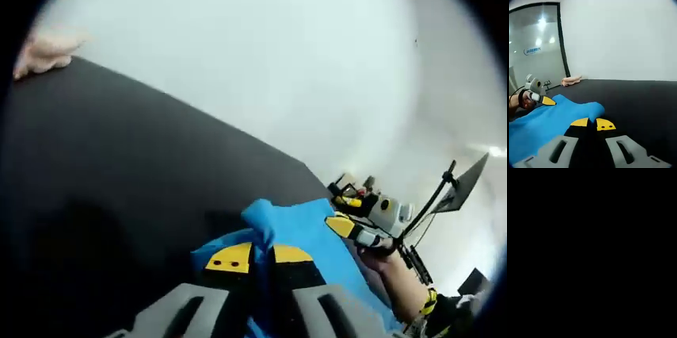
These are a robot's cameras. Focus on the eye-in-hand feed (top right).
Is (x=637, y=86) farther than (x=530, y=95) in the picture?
Yes

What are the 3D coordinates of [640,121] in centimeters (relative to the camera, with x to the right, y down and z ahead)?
(10.5, 8.3, 12.2)

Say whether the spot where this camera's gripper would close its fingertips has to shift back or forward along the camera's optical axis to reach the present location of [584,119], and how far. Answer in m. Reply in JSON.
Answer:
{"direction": "back", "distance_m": 0.024}

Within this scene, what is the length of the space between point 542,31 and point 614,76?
1.135m

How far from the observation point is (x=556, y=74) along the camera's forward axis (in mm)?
931

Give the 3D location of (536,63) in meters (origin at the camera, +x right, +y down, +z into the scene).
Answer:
(-0.718, -0.259, 0.709)

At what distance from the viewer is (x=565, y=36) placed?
0.815m

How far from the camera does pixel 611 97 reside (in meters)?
0.278

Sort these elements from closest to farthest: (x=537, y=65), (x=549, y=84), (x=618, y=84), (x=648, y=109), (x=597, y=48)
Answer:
1. (x=648, y=109)
2. (x=618, y=84)
3. (x=597, y=48)
4. (x=537, y=65)
5. (x=549, y=84)

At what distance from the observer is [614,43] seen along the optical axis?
428 millimetres

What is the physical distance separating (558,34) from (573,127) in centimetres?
122.4

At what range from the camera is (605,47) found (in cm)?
48.9

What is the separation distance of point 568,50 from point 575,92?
0.686 metres

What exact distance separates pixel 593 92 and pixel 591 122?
26.2cm

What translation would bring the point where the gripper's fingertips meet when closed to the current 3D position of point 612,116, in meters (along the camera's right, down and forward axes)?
(0.038, 0.028, 0.041)

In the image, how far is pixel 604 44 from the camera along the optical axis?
48.2cm

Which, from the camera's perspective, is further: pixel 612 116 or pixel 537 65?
pixel 537 65

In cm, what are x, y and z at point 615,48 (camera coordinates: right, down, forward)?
(14.9, -23.8, 43.9)

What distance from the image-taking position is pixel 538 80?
0.868 ft

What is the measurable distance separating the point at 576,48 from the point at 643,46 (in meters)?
0.653

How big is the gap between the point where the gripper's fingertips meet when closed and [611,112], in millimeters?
75

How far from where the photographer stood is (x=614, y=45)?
432 millimetres

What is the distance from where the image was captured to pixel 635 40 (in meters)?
0.319

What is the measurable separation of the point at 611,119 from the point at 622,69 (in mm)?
382

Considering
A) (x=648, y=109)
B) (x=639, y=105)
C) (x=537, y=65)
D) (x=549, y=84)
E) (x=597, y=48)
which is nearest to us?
(x=648, y=109)

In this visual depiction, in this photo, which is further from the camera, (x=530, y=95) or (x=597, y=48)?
(x=597, y=48)

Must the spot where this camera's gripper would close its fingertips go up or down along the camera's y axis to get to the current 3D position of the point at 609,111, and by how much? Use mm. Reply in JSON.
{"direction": "down", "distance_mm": 23}
